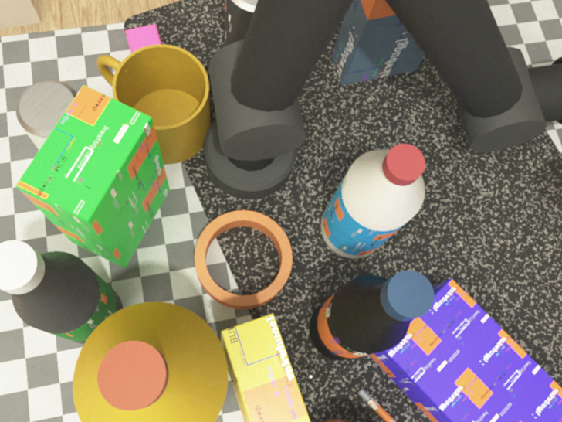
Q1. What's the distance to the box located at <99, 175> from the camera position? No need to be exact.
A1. 17 inches

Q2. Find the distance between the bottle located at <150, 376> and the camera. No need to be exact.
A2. 10 inches

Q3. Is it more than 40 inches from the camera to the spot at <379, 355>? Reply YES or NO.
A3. NO

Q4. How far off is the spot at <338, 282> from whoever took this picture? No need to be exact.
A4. 24 inches

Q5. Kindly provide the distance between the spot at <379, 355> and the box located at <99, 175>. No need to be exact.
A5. 12 inches

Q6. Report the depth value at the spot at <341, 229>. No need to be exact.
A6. 21 inches

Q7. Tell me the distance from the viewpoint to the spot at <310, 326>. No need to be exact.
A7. 22 inches

